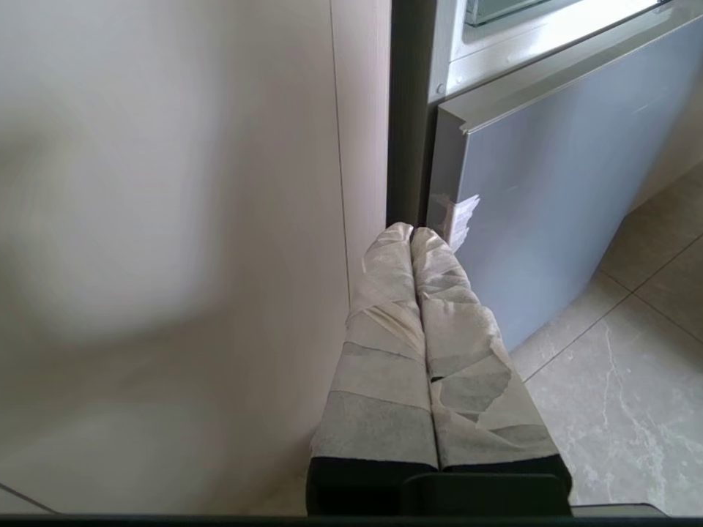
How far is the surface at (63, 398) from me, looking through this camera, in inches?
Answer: 19.4 in from the camera.
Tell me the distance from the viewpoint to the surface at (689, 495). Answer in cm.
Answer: Approximately 100.9 cm.
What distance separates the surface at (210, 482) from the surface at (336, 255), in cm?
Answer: Best guess: 48.5 cm.
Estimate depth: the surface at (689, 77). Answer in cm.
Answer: 79.1 cm from the camera.
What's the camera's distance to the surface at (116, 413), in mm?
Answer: Close to 561 mm.
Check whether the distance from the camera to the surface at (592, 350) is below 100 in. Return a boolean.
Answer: True
